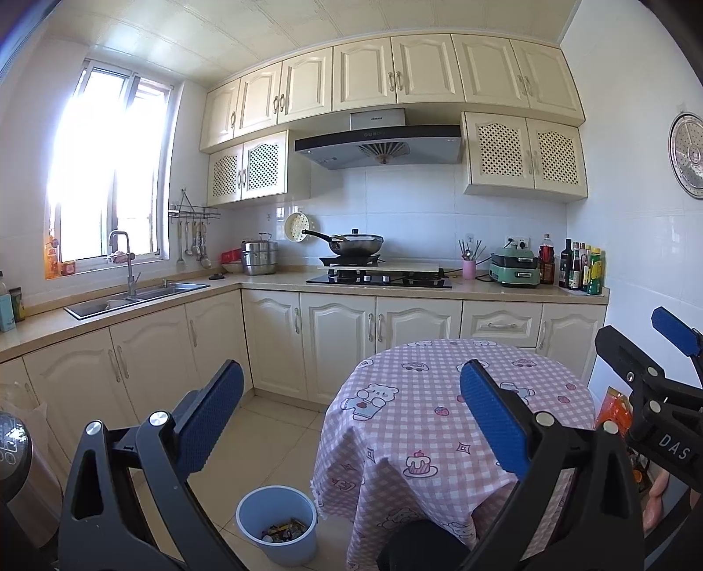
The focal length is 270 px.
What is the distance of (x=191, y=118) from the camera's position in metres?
1.545

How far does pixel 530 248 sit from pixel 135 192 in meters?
2.742

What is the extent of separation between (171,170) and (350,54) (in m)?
1.449

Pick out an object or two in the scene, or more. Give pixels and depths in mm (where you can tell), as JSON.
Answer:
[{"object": "blue bin", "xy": [277, 525]}, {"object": "round tabletop", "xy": [440, 422], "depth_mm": 423}, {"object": "tiled floor", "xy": [268, 435], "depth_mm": 1295}]

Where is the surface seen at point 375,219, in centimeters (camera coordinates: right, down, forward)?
(16.4, -45.3, 182.2)

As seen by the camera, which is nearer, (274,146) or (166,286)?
(166,286)

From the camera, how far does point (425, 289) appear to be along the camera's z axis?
1.251 m

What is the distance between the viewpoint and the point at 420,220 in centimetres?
172.8

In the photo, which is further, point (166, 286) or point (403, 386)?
point (166, 286)

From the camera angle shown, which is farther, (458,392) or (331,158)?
(331,158)

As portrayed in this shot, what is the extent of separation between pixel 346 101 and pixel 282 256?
4.090ft

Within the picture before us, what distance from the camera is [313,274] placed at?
1773 mm

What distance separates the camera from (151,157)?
144.0cm

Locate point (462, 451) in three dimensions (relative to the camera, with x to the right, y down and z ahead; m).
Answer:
(0.173, 0.257, 0.338)

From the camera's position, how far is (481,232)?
160.8cm

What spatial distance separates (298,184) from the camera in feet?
5.852

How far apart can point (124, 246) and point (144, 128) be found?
96.1 centimetres

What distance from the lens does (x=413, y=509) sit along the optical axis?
0.374m
